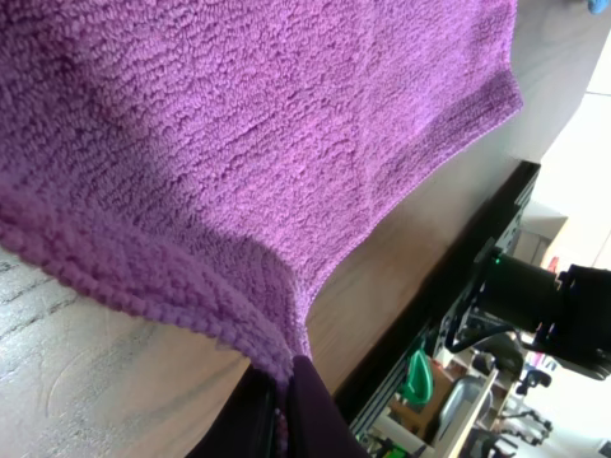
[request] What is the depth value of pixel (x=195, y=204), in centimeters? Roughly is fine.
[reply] 11 centimeters
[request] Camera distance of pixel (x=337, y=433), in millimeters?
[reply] 60 millimeters
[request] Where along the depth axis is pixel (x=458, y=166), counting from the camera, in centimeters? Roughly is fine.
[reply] 33 centimeters
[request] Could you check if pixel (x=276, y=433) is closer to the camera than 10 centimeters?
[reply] yes
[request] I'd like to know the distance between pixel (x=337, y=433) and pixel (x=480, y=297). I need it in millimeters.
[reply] 388 millimeters
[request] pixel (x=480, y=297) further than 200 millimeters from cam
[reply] yes
